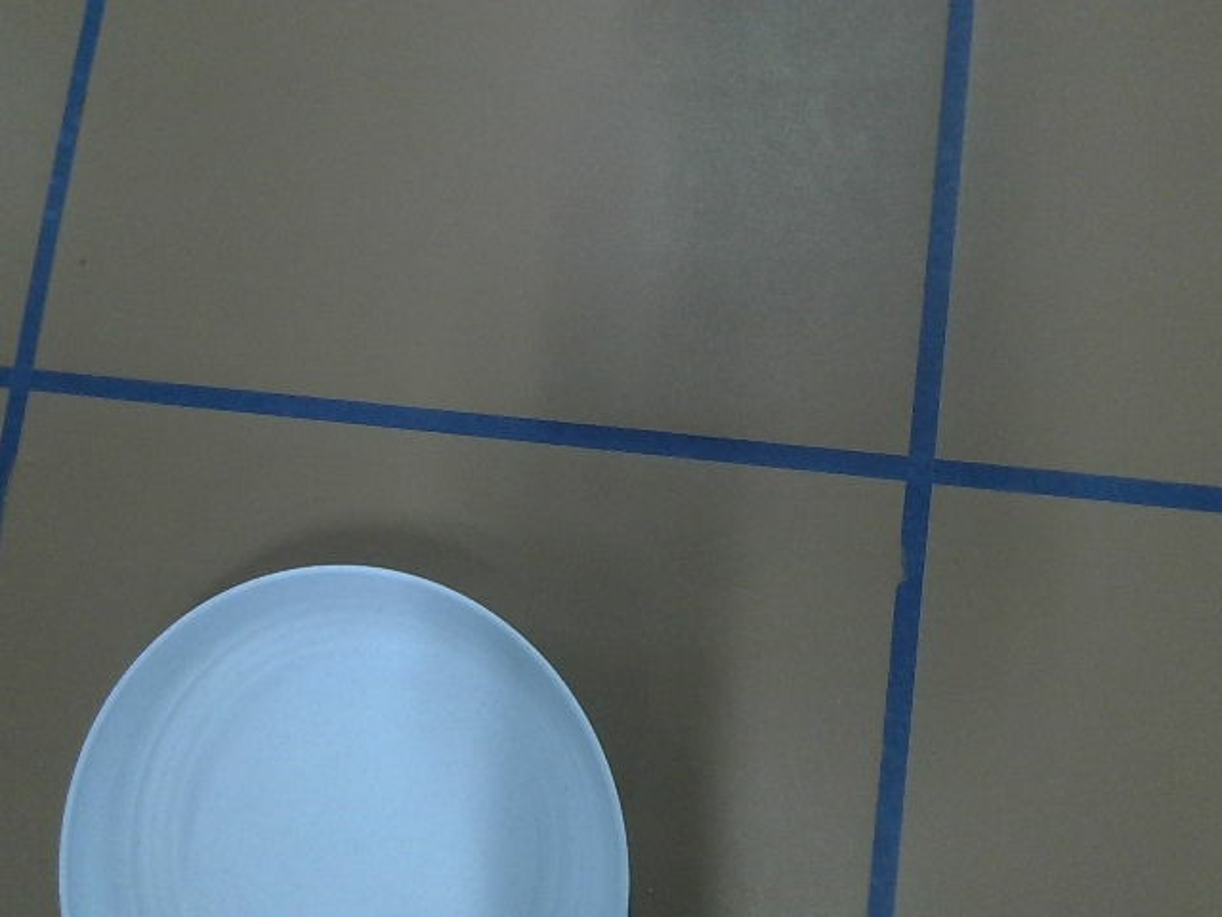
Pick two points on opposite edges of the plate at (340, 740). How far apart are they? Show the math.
Actual size ≈ 20.9 cm
Opposite edges: (86, 741), (596, 741)
Size in pixels = 596 - 86 = 510 px
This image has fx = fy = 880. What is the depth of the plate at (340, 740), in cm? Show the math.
Depth = focal length * actual size / size in pixels = 880 * 20.9 / 510 = 36.1 cm
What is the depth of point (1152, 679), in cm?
34.1
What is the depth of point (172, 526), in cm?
39.2
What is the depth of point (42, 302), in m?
0.410
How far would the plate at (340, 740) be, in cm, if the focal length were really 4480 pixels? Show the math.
Depth = focal length * actual size / size in pixels = 4480 * 20.9 / 510 = 183.6 cm
